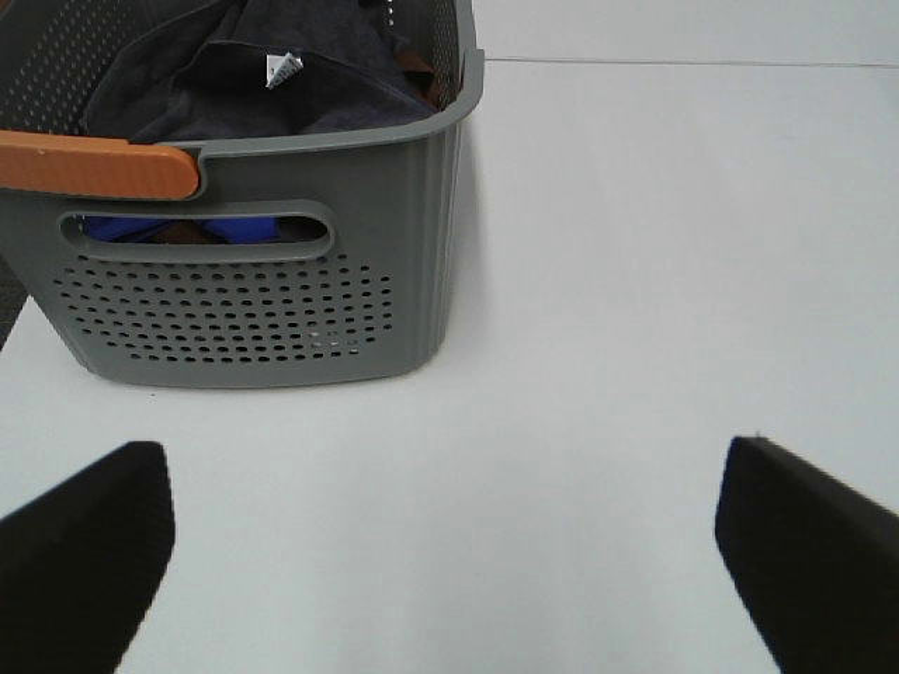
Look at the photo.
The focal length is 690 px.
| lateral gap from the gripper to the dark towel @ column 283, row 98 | left by 107 mm |
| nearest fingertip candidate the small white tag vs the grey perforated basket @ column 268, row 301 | the grey perforated basket |
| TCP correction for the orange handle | left by 136 mm, up by 25 mm |
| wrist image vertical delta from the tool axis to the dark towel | up by 36 mm |
